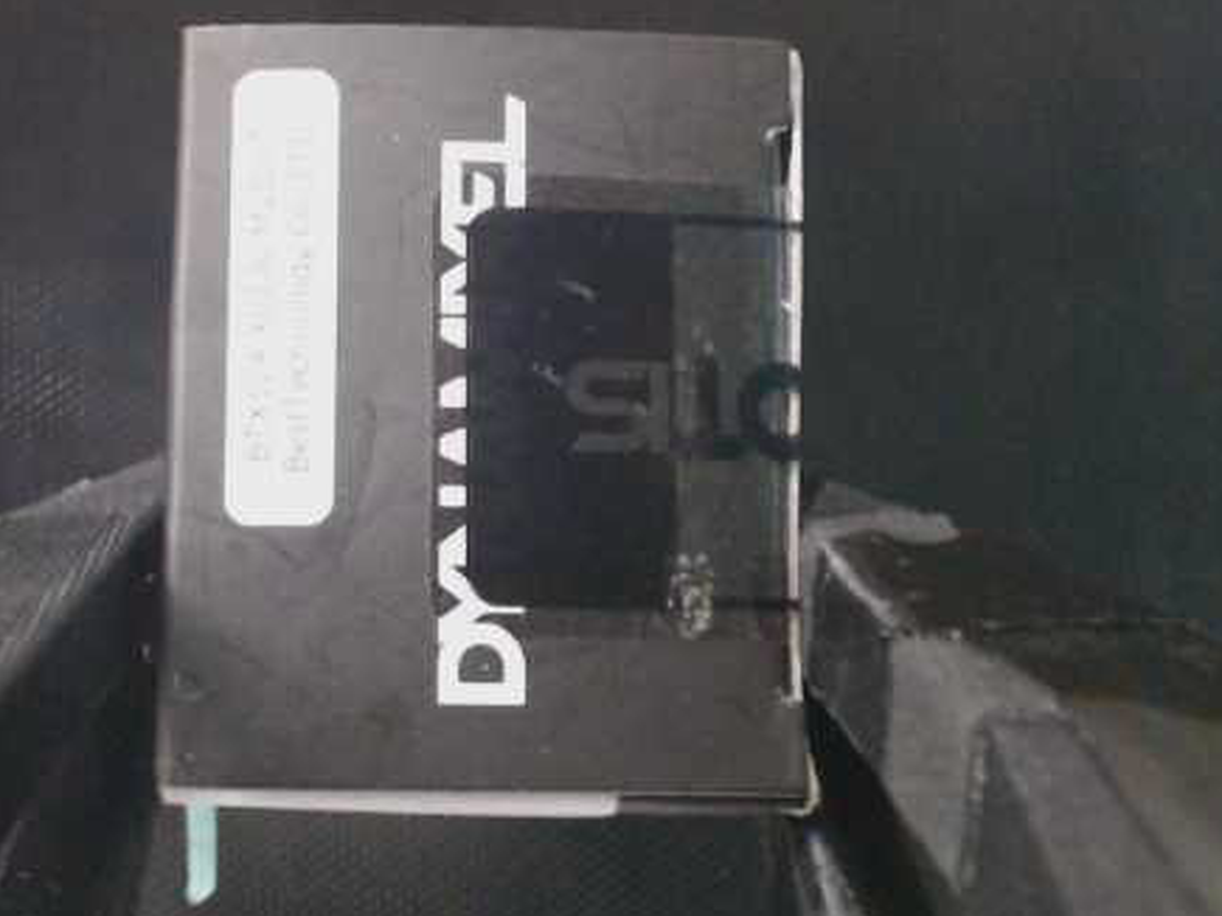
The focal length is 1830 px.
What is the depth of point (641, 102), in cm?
13.5
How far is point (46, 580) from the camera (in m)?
0.114
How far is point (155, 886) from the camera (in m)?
0.186
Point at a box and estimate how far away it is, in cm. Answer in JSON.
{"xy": [484, 450], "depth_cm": 13.0}
